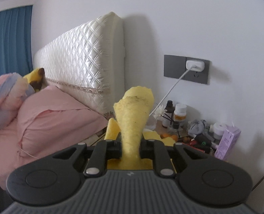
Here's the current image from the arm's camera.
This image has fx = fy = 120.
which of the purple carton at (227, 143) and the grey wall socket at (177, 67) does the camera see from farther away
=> grey wall socket
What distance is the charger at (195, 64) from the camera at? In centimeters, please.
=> 33.7
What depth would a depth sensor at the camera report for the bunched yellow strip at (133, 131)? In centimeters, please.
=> 10.2
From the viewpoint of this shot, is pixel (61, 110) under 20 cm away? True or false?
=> False.
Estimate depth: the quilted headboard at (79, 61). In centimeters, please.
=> 56.2
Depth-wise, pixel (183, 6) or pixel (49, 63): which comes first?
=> pixel (183, 6)
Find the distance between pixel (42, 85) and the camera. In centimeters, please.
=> 105.0
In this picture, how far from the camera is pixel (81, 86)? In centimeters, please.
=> 60.4
